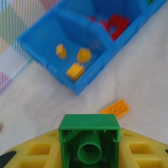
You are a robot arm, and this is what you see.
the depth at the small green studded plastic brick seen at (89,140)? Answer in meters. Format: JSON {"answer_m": 0.073}
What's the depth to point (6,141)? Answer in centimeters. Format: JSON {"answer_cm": 38.8}
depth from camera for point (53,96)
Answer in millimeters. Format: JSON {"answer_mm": 411}
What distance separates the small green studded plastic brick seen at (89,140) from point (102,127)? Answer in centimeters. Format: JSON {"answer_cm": 1.1}
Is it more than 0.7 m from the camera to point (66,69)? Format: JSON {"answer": false}
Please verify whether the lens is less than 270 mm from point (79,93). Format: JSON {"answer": false}
